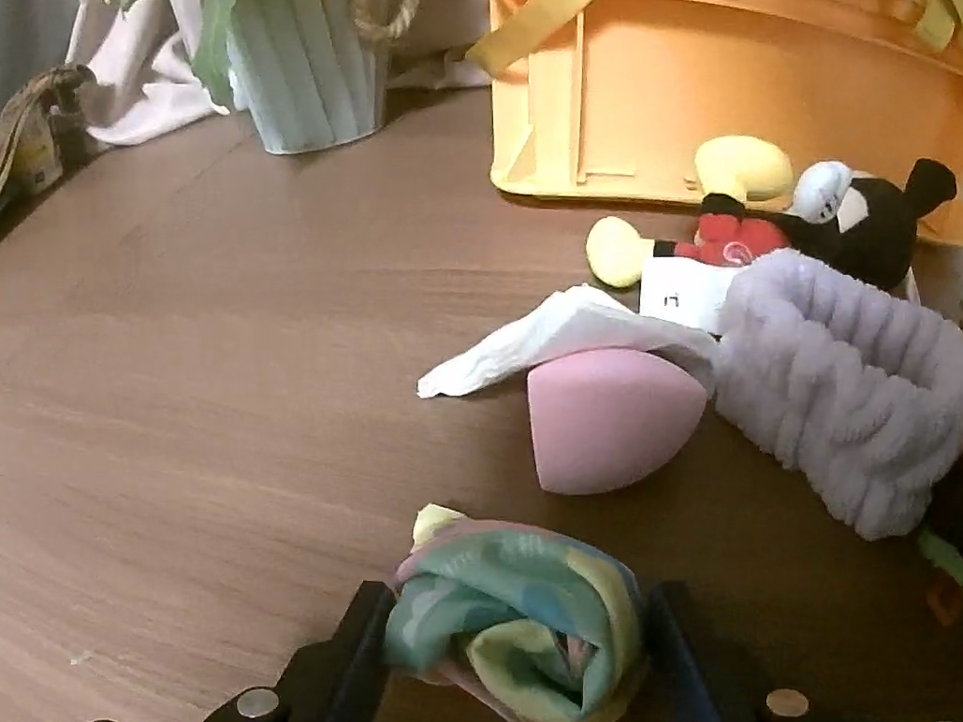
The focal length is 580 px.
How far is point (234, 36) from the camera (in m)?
0.269
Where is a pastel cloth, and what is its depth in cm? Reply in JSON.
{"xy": [530, 619], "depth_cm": 10.1}
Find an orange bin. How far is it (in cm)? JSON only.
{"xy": [810, 58], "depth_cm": 19.8}
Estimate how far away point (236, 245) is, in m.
0.266
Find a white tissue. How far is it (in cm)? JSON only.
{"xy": [576, 319], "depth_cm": 13.5}
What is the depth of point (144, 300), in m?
0.238
